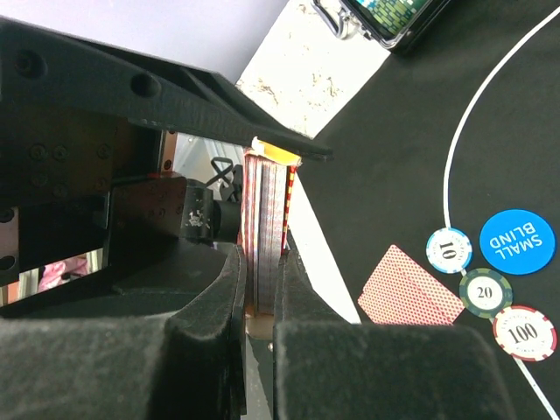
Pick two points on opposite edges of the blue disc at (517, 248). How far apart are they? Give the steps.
True size ≈ 5.0 cm
Edge pixels: (517, 209), (517, 274)
Apparent size = 274 - 209 = 65 px
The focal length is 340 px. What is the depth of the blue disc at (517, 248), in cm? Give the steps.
Distance = focal length · true size / apparent size = 340 · 5.0 / 65 = 26.2 cm
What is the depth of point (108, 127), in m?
0.131
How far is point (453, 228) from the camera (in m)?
0.300
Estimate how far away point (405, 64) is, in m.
0.355
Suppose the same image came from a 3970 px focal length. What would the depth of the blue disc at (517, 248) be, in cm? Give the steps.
Distance = focal length · true size / apparent size = 3970 · 5.0 / 65 = 305.4 cm
